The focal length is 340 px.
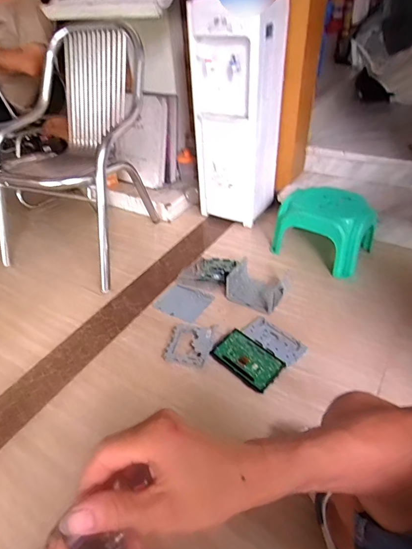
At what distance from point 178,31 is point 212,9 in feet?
1.157

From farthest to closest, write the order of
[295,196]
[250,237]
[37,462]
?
1. [250,237]
2. [295,196]
3. [37,462]

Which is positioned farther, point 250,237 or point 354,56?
point 354,56

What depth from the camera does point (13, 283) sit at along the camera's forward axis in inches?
54.55

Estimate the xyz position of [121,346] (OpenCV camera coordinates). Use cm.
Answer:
(-26.9, 23.2, 108.2)

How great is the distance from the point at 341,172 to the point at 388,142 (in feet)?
0.672

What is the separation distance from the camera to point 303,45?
1218 millimetres

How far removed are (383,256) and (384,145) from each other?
508 mm

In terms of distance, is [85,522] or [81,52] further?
[81,52]

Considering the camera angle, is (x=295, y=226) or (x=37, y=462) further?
(x=295, y=226)

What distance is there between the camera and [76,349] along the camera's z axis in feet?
3.545

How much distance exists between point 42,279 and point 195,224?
0.694 m

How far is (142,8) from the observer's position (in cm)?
120.8

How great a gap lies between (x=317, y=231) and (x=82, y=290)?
0.892 metres

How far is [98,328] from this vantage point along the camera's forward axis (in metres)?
1.148

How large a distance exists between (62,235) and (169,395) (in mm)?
980

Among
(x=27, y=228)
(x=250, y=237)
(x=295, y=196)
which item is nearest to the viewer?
(x=295, y=196)

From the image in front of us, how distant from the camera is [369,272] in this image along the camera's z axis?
1.246 metres

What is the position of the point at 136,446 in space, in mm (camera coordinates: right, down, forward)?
(-47, 117, 225)

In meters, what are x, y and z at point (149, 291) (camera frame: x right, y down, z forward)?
(-0.210, 0.066, 1.281)

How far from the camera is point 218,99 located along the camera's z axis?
1285 millimetres

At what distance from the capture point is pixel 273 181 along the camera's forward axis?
4.956 ft

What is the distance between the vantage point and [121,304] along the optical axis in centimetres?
123.3
